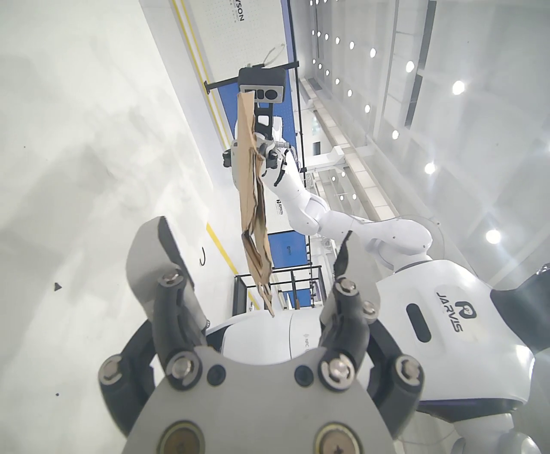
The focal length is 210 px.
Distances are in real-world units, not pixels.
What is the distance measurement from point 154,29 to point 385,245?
230.2 cm

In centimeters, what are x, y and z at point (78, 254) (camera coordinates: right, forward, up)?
(-20.3, 21.7, -2.6)

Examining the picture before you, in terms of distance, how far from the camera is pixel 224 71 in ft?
8.015

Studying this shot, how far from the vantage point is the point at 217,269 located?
213.6cm

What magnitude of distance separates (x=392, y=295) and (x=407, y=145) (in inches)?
201.32

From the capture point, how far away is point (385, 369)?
66 millimetres

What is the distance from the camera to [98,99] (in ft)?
0.868

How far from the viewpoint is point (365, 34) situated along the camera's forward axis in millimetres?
4369

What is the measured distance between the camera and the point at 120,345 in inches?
9.90

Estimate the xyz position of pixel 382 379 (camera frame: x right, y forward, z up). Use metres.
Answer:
(0.040, 0.065, -0.050)

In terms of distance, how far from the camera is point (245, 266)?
10.417 feet

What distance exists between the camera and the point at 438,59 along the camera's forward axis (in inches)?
120.02

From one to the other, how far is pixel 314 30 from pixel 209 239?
705.3 cm

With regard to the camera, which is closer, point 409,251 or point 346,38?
point 409,251

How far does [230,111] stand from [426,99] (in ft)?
11.679

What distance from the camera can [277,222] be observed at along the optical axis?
4.368 m

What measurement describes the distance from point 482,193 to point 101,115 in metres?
4.651

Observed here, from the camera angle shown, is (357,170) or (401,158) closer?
(401,158)

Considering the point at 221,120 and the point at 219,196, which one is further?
the point at 221,120

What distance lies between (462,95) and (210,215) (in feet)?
13.737

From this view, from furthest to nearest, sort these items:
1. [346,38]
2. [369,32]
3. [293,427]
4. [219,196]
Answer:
[346,38]
[369,32]
[219,196]
[293,427]

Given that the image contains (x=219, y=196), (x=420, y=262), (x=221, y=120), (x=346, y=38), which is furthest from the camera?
(x=346, y=38)

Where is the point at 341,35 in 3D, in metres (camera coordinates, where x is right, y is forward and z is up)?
(2.096, 5.158, 5.199)
